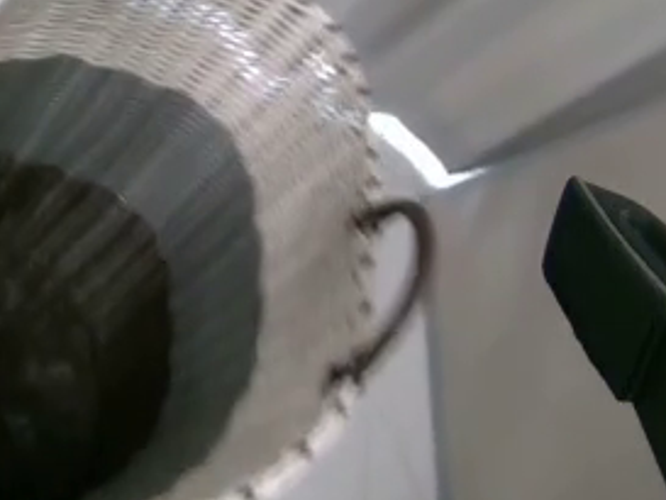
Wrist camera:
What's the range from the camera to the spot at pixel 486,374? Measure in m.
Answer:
1.194 metres from the camera.
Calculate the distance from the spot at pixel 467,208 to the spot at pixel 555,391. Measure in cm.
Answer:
Around 32.7 centimetres, point to point.
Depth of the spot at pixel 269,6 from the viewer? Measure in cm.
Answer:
Looks like 61.5 centimetres.
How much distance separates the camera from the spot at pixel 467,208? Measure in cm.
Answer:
Looks like 130.3 centimetres.
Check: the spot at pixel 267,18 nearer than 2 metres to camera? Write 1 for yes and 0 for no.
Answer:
1
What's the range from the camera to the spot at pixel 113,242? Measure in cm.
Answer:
It's 81.9 centimetres away.
